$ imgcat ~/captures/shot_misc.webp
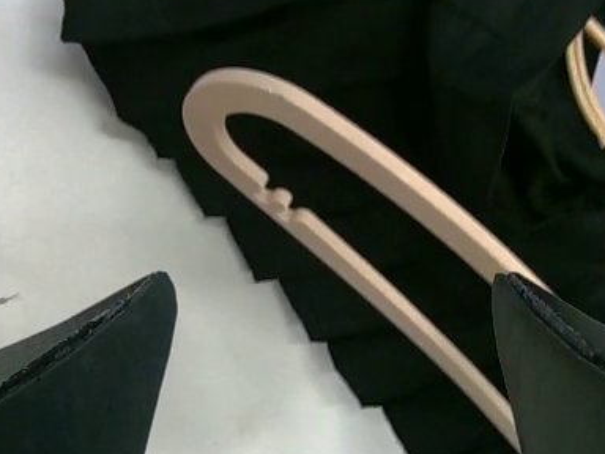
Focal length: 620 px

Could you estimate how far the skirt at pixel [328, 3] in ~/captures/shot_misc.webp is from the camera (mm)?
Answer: ~319 mm
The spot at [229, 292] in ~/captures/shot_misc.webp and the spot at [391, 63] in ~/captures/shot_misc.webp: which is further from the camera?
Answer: the spot at [229, 292] in ~/captures/shot_misc.webp
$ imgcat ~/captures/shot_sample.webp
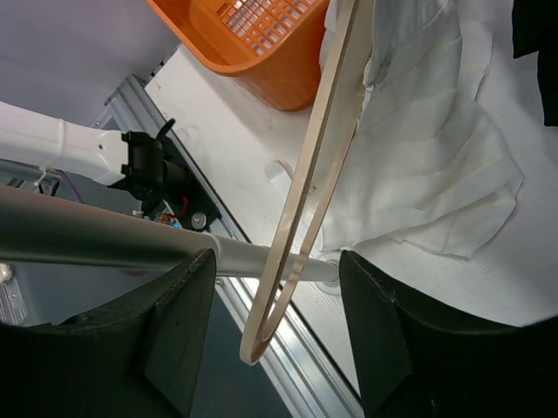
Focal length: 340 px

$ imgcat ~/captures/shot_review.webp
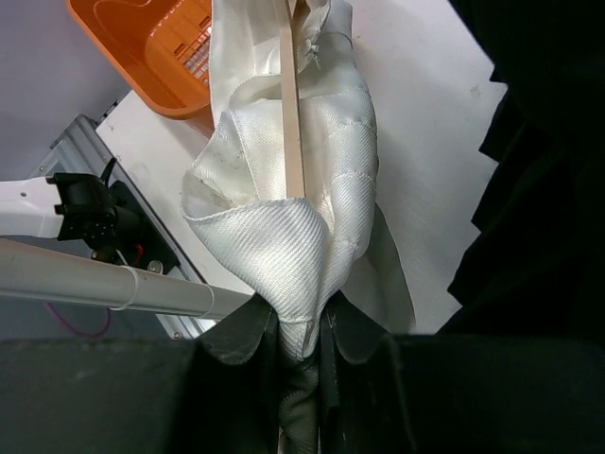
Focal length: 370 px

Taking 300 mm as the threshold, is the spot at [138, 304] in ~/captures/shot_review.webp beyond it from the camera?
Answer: no
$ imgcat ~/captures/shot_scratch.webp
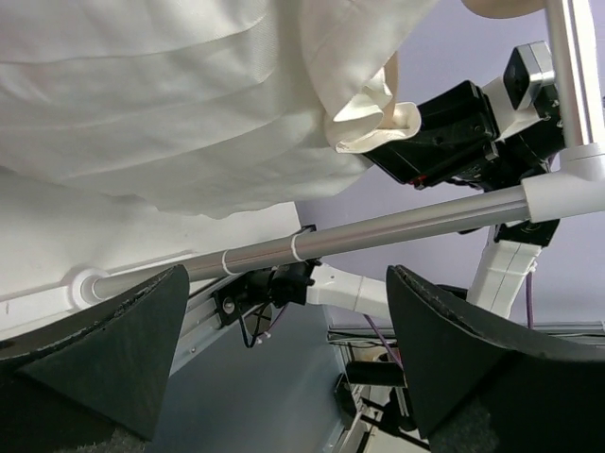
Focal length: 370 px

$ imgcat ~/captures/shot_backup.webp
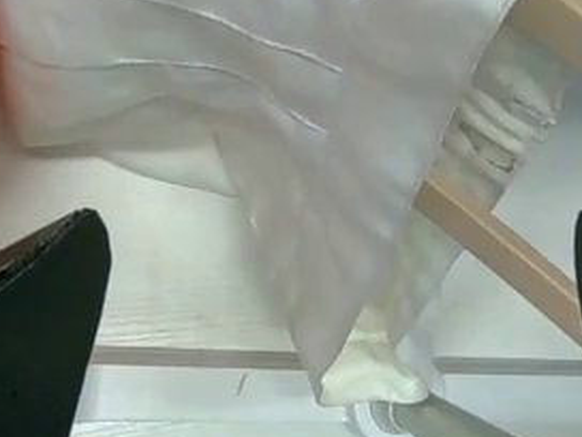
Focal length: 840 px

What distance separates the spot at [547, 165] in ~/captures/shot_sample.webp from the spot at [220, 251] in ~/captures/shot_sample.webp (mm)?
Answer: ~409 mm
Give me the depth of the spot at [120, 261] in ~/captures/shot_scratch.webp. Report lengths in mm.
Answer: ~512 mm
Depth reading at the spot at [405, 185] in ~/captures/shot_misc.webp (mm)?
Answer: ~246 mm
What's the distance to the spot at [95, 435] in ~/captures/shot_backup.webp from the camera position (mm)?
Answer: ~465 mm
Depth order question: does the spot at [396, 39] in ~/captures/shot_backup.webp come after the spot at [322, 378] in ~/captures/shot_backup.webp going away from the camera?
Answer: no
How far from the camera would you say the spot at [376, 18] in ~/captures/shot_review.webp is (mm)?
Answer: ~551 mm
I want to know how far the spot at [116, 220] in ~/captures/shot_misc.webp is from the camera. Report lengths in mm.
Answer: ~564 mm
